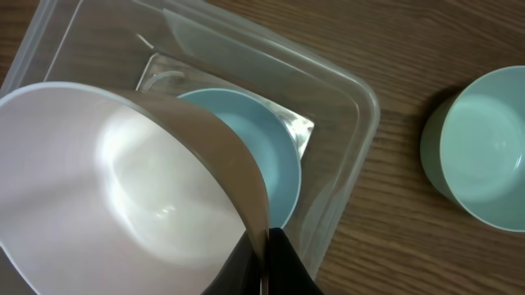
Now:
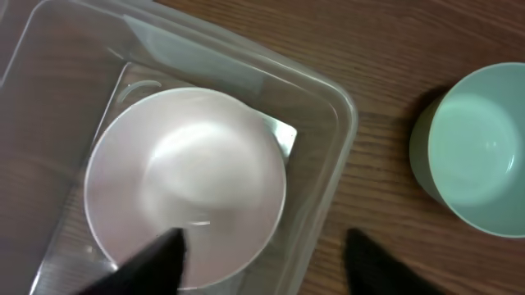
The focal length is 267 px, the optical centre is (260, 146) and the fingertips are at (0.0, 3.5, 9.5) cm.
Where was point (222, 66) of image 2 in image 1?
[251, 60]
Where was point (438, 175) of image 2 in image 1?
[447, 172]
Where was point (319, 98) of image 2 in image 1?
[343, 94]
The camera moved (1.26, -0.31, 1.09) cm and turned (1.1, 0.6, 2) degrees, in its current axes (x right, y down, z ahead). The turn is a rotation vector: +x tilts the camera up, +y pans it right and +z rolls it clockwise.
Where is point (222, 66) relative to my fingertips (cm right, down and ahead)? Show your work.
Match in image 1: (251, 60)
Lens distortion: small
With the camera's turn undone = (251, 60) rotated by (-1.1, -0.6, -2) degrees = (245, 66)
Disparity in x = 245 - 222 = 23 px
Pixels from centre = 245 - 260 = -15 px
Depth = (focal length · move right - pixels from centre · move ahead) / disparity = (267 · 1.26 - (-15) · 1.09) / 23 = (336.42 - (-16.35)) / 23 = 352.77 / 23 = 15.3 cm
Right of the camera = (x - centre x) · depth / focal length = (222 - 260) · 15.3 / 267 = -2.2 cm
Down from the camera = (y - centre y) · depth / focal length = (66 - 146) · 15.3 / 267 = -4.6 cm
Offset = (right, down, depth) - fingertips = (-2.2, -4.6, 15.3) - (0.0, 3.5, 9.5) = (-2.2, -8.1, 5.8) cm
Between the fingers? no
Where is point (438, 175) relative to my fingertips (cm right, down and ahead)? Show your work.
Match in image 1: (447, 172)
Lens distortion: small
With the camera's turn undone = (447, 172) rotated by (-1.1, -0.6, -2) degrees = (444, 171)
Disparity in x = 444 - 438 = 6 px, too small to triangulate
Estimated depth ≈ 22.5 cm
Right of the camera ≈ 15.2 cm
Down from the camera ≈ 2.5 cm
Offset = (right, down, depth) - fingertips = (15.2, 2.5, 22.5) - (0.0, 3.5, 9.5) = (15.2, -1.0, 13.0) cm
Between the fingers? no
